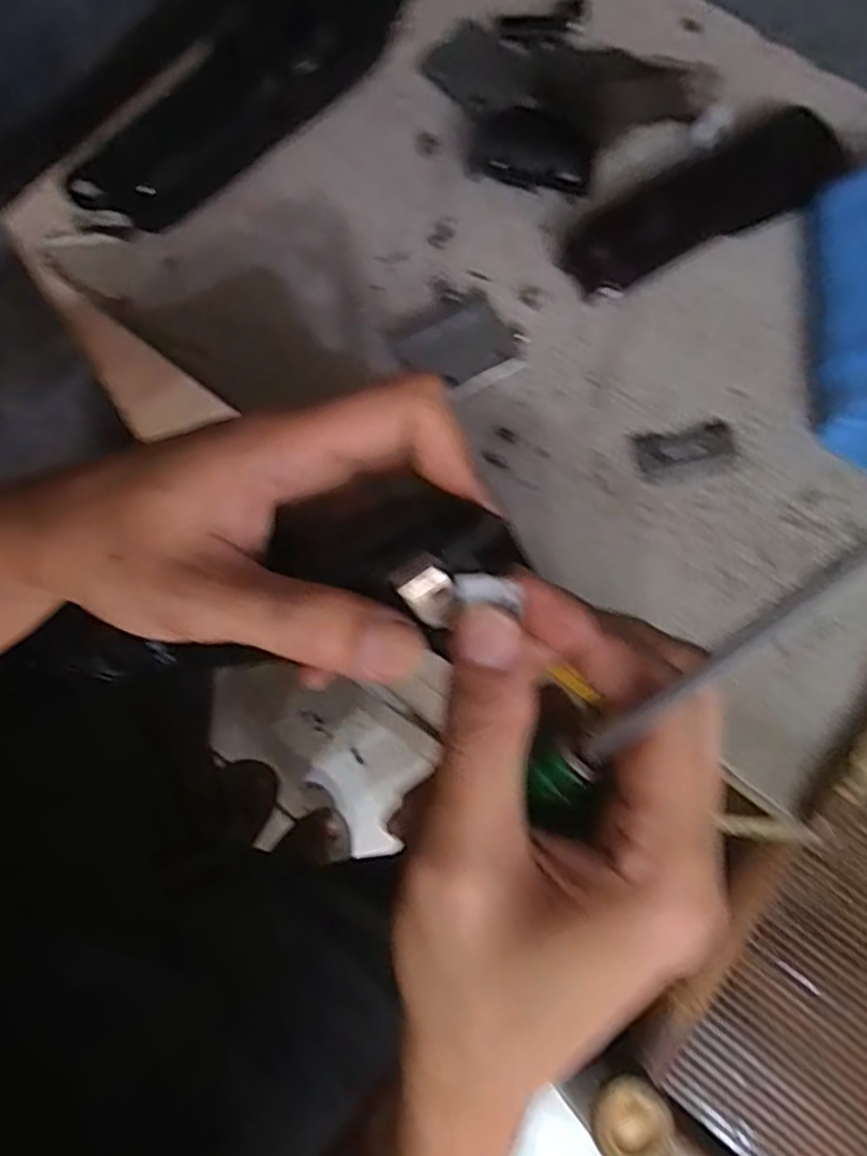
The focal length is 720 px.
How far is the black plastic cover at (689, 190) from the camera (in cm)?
31.1
